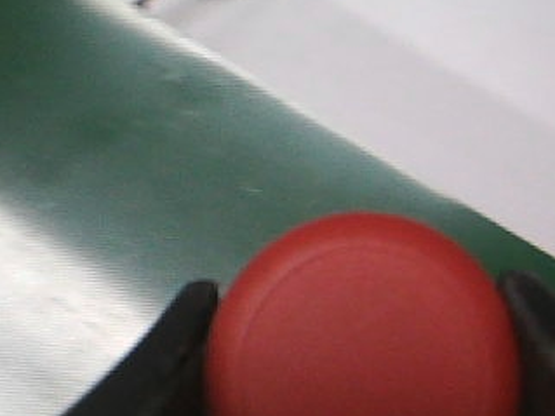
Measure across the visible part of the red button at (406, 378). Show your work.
Real span: about 3.4 cm
Edge pixels: (206, 378), (517, 378)
Span in the image = 517 - 206 = 311 px
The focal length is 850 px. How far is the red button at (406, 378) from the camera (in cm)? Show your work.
Distance = focal length * real span / span in the image = 850 * 3.4 / 311 = 9.3 cm
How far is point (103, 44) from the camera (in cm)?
28.2
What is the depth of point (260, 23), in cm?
36.8
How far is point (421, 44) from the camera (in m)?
0.370
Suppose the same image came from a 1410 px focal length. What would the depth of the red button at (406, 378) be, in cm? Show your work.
Distance = focal length * real span / span in the image = 1410 * 3.4 / 311 = 15.4 cm
